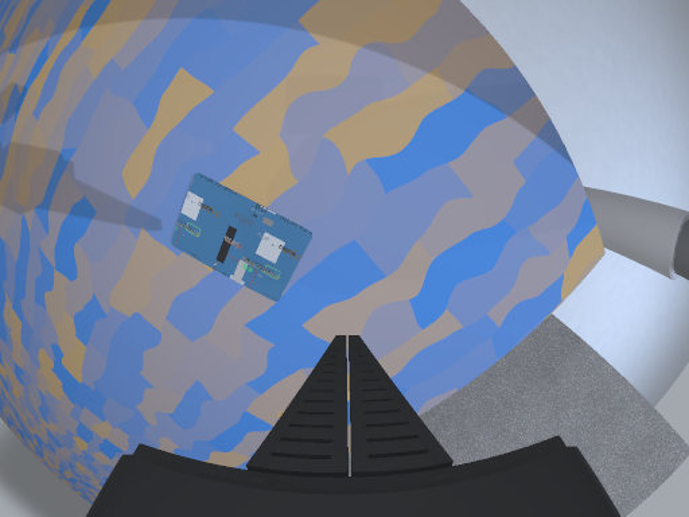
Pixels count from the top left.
<question>Let me know whether the card at column 240, row 237 is farther from the camera than 10 cm. Return a boolean.</question>
<answer>true</answer>
<question>Report the point-to-point distance between the surface at column 187, row 133 and the card at column 240, row 237.</question>
<answer>7.7 cm</answer>
<question>nearer the camera? the surface at column 462, row 392 or the surface at column 280, row 128</question>
<answer>the surface at column 280, row 128</answer>
<question>Tell me if the surface at column 246, row 183 is nearer to the camera than 30 cm. Return a boolean.</question>
<answer>true</answer>
<question>the camera and the surface at column 187, row 133 less than 9 cm apart? Return a boolean.</question>
<answer>false</answer>
<question>please estimate depth for the surface at column 536, row 138</question>
<answer>15.0 cm</answer>
<question>How far into the scene is the surface at column 503, row 349, counting from the camera?</question>
<answer>20.3 cm</answer>
